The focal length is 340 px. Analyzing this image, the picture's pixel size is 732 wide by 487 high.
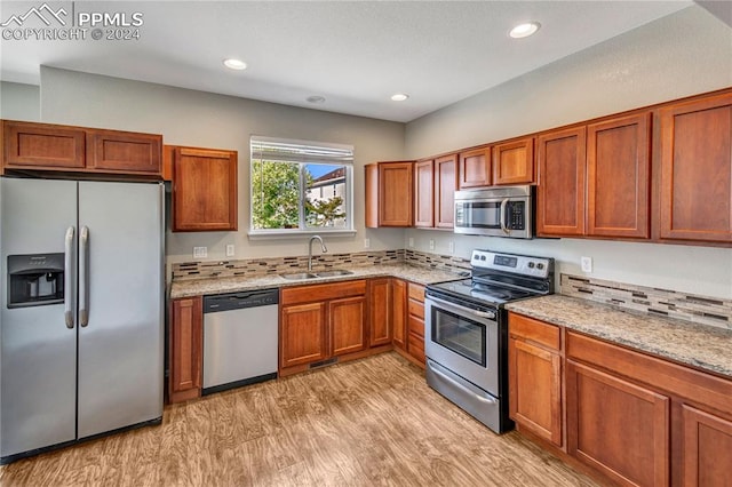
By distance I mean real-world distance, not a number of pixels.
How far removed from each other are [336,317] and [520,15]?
116 inches

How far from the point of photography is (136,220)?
2.49 meters

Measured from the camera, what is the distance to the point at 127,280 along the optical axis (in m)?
2.47

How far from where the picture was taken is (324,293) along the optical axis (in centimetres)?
350

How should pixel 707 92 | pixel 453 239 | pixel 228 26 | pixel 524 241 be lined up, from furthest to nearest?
pixel 453 239, pixel 524 241, pixel 228 26, pixel 707 92

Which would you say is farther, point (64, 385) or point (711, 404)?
point (64, 385)

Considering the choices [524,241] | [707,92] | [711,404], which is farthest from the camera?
[524,241]

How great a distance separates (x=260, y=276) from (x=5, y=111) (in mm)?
2825

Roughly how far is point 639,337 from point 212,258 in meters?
3.50

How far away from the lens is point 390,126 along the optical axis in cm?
457

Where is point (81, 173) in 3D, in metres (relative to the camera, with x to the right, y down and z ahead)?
(-2.10, -0.52, 2.52)

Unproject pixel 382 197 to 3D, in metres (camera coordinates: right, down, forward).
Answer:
(0.20, -0.56, 4.16)

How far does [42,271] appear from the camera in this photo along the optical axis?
2244mm

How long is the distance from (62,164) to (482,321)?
3195 mm

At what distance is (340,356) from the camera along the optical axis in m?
3.67

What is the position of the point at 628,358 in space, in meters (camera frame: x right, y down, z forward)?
(1.38, 0.60, 1.79)

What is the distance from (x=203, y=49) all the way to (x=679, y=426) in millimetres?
3685

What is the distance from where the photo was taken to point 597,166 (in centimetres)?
221

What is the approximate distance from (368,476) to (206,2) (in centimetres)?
299

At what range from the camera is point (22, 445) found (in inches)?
87.5

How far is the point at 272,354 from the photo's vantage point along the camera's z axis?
3275mm

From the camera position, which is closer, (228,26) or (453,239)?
(228,26)

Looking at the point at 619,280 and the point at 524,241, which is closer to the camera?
the point at 619,280
